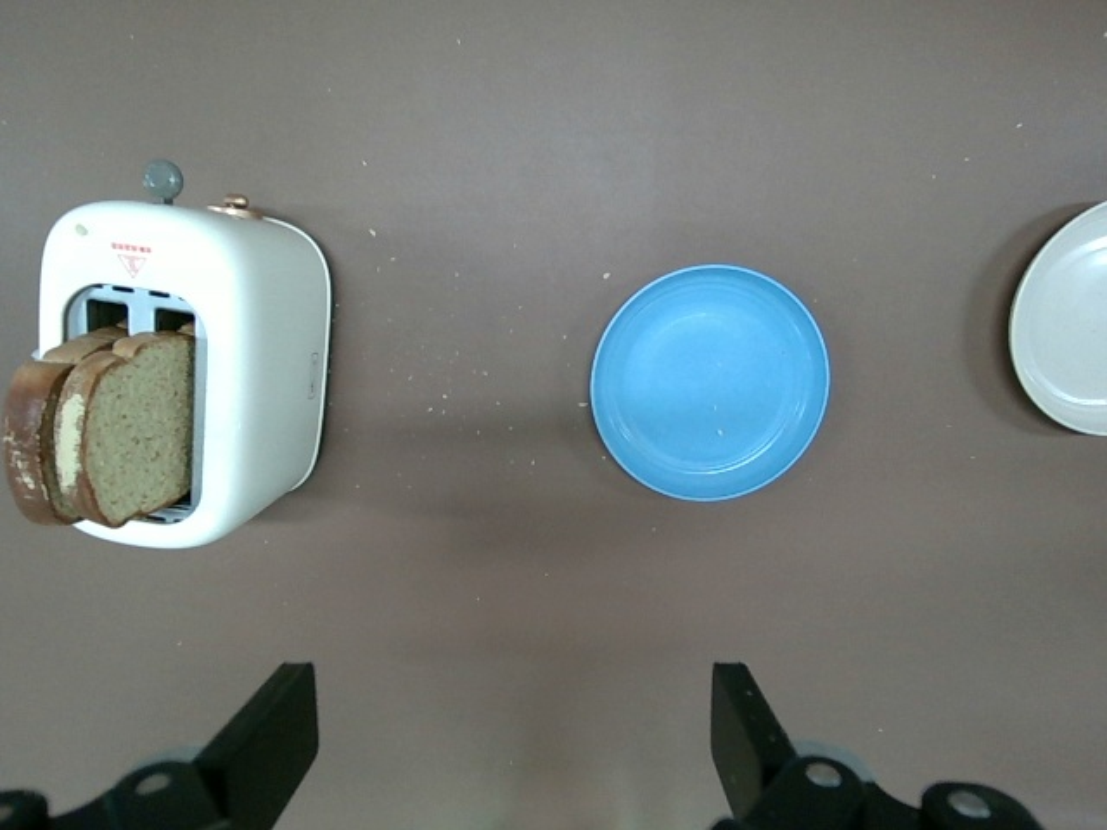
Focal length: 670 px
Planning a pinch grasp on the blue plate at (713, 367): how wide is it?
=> For the blue plate at (713, 367), the width is 200 mm.
